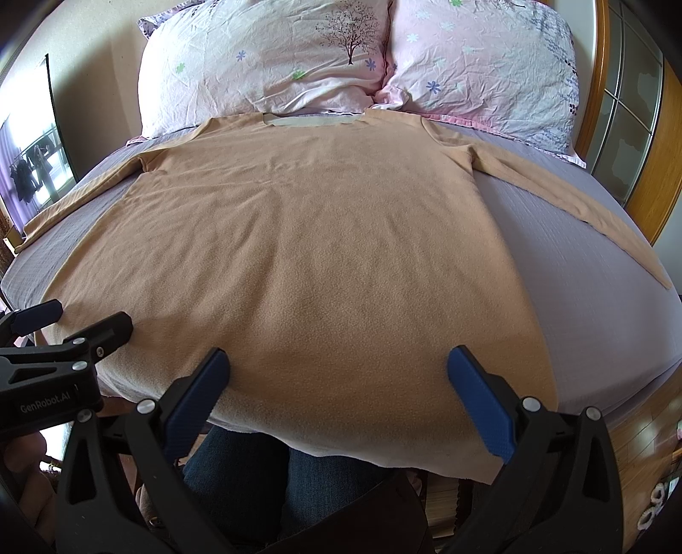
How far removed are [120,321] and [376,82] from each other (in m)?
0.513

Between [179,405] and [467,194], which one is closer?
[179,405]

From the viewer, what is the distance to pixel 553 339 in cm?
11.5

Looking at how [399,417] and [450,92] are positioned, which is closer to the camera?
[399,417]

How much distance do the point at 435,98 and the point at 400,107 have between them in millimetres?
70

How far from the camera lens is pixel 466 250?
0.157m

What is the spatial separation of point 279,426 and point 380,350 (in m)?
0.056

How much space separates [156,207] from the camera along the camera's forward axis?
0.674 feet

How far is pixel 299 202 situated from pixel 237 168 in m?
0.107

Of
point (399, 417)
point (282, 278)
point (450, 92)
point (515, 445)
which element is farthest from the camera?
point (450, 92)

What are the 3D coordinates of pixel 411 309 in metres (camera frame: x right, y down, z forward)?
(0.037, 0.015, 0.130)

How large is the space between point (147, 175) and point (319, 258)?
28.9cm

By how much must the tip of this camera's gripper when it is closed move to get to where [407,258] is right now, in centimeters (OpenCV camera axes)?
(3.9, -4.9, 2.4)

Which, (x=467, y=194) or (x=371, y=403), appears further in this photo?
(x=467, y=194)

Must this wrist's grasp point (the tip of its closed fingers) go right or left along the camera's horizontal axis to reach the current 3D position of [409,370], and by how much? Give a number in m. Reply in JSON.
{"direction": "right", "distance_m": 0.030}

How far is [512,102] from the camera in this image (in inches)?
12.66

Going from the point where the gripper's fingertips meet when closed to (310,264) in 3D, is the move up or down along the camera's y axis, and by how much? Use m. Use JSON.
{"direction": "up", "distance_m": 0.045}

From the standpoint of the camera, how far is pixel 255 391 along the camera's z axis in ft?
0.334

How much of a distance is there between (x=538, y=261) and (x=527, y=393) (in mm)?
111

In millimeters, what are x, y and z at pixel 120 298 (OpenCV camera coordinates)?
(-151, 13, 133)

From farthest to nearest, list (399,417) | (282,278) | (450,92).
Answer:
(450,92) > (282,278) > (399,417)

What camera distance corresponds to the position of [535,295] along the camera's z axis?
0.137 metres

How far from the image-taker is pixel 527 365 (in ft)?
0.341

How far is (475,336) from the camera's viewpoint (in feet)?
0.386

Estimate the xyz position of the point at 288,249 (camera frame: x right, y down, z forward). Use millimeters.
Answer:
(-32, -18, 160)

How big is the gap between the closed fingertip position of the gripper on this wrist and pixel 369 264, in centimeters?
5.2

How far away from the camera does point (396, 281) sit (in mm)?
142
